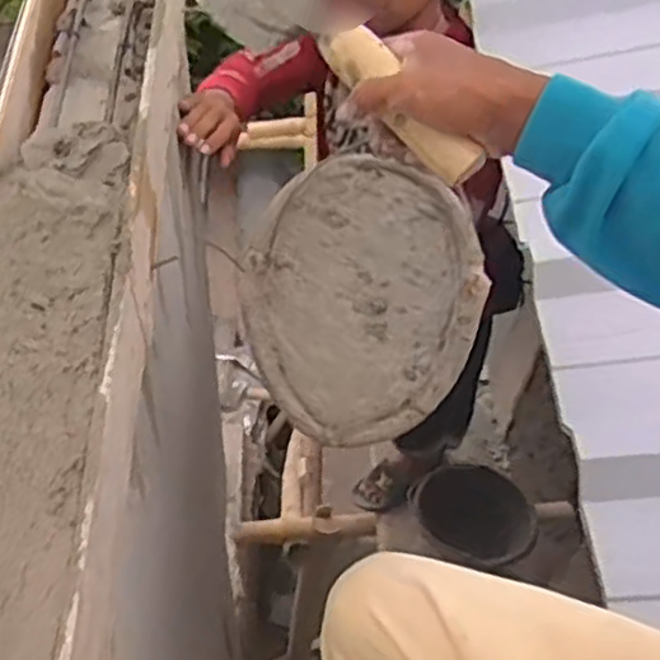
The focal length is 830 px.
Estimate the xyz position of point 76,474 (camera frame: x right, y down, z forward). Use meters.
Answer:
(-0.161, 0.092, 0.515)

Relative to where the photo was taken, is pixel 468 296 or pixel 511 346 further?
pixel 511 346

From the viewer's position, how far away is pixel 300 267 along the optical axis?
2.434 feet

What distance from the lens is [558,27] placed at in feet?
3.576

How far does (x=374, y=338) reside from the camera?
0.715 meters

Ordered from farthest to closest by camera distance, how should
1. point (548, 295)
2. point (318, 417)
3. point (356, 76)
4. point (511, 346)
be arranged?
point (511, 346) > point (548, 295) > point (318, 417) > point (356, 76)

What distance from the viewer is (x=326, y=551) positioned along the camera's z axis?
225.9 centimetres

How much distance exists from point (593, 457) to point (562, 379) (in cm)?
8.9

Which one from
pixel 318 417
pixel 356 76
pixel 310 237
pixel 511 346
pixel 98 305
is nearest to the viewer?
pixel 356 76

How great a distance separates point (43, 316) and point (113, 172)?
159 mm

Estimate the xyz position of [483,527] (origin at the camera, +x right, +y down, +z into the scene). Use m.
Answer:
(0.345, 0.451, 1.979)

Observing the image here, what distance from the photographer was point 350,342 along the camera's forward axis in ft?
2.348

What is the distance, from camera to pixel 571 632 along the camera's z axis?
598mm

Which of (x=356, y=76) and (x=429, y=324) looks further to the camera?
(x=429, y=324)

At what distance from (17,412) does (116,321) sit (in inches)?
3.85

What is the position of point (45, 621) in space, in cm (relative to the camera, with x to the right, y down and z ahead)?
(-16.4, 16.6, 46.4)

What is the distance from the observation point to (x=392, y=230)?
2.488 feet

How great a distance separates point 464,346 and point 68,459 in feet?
1.073

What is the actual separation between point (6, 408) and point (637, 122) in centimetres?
41.9

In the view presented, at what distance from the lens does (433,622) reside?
2.016 ft

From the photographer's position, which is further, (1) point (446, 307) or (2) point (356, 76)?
(1) point (446, 307)

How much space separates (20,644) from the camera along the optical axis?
456 millimetres

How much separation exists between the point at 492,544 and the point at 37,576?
64.12 inches
